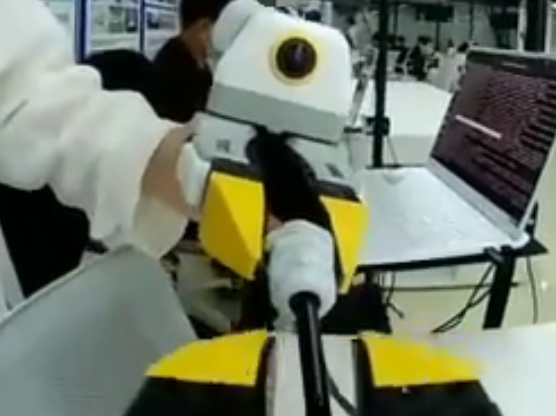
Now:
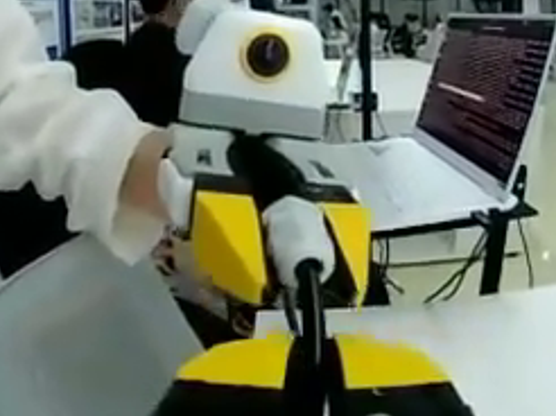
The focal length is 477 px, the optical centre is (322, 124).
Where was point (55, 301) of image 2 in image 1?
[73, 320]
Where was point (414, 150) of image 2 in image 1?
[428, 181]
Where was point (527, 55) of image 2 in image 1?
[548, 96]
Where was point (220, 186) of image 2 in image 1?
moved
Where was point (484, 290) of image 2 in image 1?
[488, 324]
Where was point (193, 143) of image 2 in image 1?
moved
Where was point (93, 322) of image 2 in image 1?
[109, 341]
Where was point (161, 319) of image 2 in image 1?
[169, 335]
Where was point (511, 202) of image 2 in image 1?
[523, 239]
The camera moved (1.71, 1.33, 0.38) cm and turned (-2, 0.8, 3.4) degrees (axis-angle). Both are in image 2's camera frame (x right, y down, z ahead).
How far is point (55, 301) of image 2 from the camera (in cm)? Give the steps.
Match in image 1: (73, 320)
Lens distortion: too large to triangulate
Depth by eye ≈ 28.1 cm
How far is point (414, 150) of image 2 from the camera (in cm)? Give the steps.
Match in image 1: (428, 181)
Lens distortion: small
Without the rotation = (428, 181) rotated by (2, -0.8, -3.4) degrees = (423, 158)
Shift in x = 423 − 414 = 9 px, too small to triangulate
Depth by eye ≈ 81.2 cm
